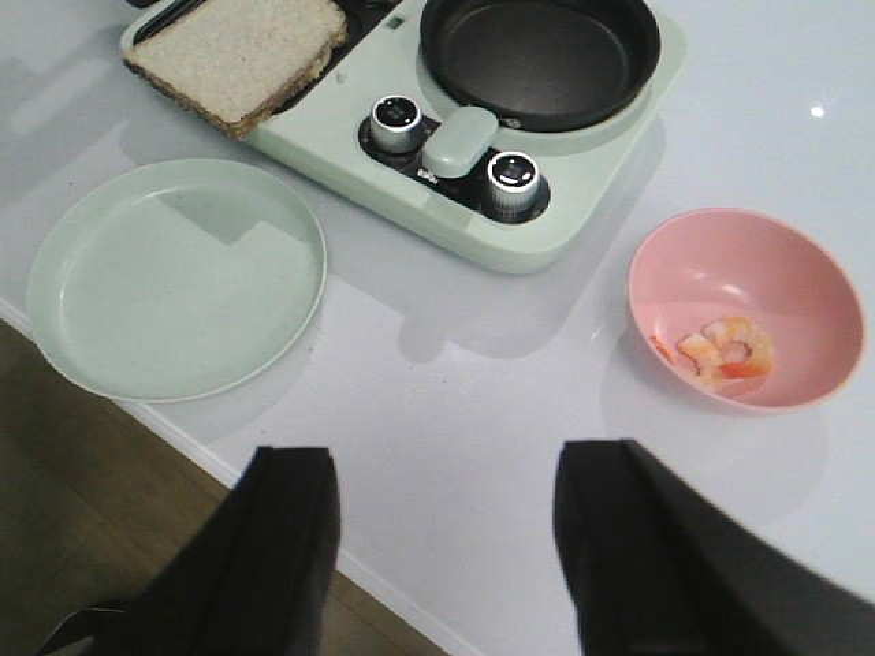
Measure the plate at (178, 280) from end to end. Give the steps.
Actual size ≈ 18.3 cm
Opposite edges: (29, 317), (324, 243)
Size in pixels = √((324 − 29)² + (317 − 243)²) = 304 px
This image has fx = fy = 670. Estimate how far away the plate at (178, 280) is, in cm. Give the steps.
Depth = focal length × actual size / size in pixels = 670 × 18.3 / 304 = 40.3 cm
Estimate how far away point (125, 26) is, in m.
0.574
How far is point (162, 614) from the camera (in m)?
0.075
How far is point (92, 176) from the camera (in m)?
0.494
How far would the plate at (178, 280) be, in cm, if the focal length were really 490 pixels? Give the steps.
Depth = focal length × actual size / size in pixels = 490 × 18.3 / 304 = 29.5 cm
